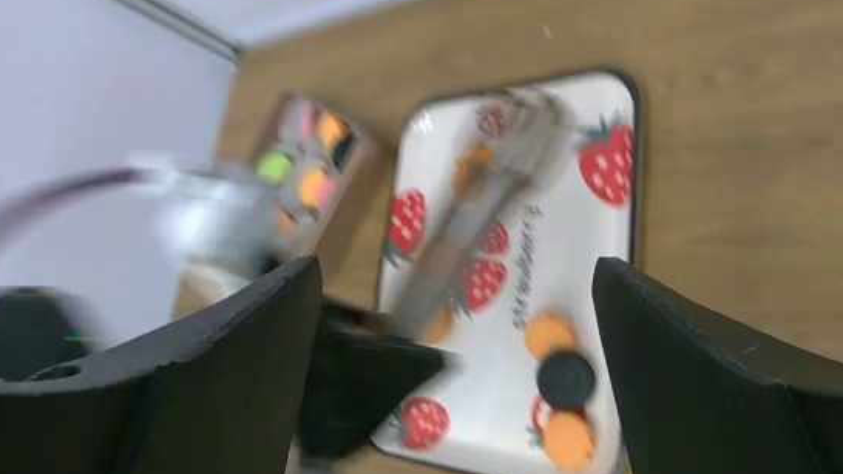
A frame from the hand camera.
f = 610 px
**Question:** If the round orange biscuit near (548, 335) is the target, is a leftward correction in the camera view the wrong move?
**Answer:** yes

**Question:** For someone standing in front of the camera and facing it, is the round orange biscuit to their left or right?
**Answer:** left

